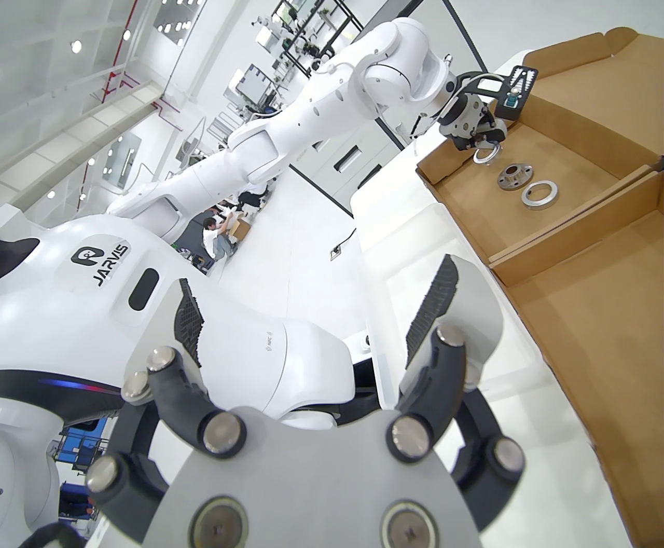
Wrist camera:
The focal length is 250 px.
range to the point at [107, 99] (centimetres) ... 475.3
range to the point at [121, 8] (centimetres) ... 373.9
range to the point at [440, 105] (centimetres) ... 38.1
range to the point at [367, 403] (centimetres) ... 55.4
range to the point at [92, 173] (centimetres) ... 505.0
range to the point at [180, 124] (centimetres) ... 538.6
